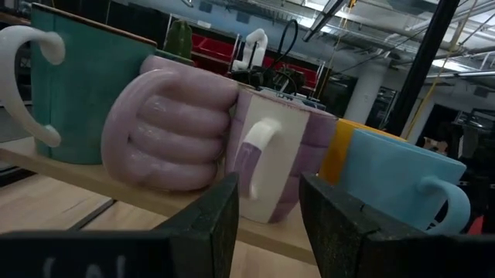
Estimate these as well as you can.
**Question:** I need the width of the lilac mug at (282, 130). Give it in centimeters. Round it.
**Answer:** Roughly 7 centimetres.

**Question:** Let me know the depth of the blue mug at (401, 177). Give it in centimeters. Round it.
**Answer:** Roughly 19 centimetres.

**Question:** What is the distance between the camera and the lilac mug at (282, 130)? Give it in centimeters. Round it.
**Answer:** Roughly 18 centimetres.

